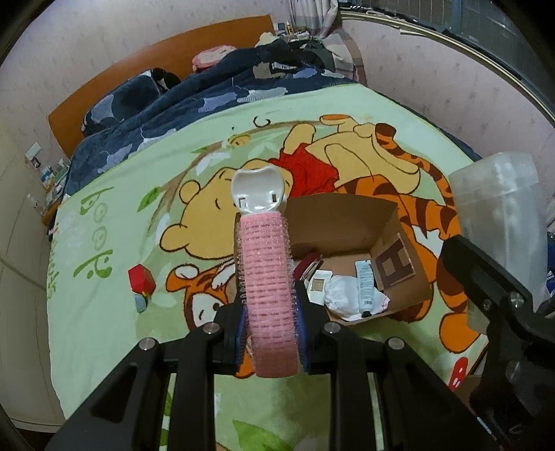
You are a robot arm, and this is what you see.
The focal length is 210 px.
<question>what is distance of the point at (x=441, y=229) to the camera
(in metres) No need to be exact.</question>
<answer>0.41m</answer>
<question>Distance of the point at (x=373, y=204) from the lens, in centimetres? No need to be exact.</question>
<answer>28cm</answer>
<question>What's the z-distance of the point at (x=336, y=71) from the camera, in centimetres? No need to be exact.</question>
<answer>111cm</answer>
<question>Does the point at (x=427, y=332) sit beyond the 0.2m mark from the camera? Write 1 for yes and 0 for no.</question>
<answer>1</answer>
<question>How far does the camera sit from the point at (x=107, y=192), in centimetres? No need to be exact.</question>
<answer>62cm</answer>
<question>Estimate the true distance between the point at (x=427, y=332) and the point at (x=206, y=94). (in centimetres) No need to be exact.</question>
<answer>130cm</answer>
